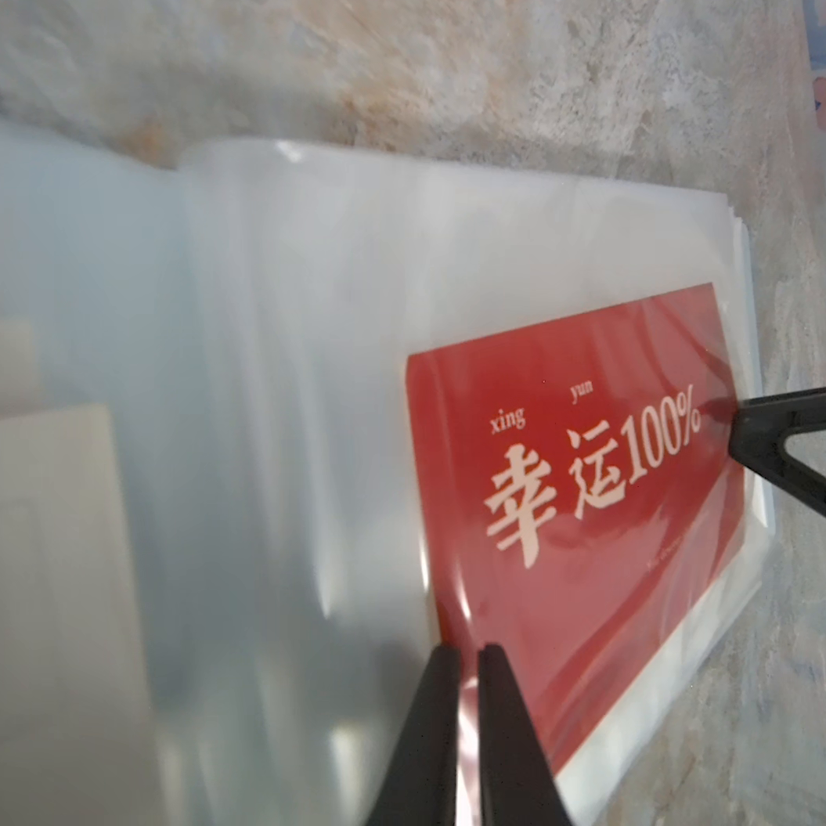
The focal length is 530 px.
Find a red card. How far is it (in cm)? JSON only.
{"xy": [571, 418], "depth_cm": 12.7}
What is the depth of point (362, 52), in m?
0.110
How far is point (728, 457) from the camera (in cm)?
19.9
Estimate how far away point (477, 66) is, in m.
0.133
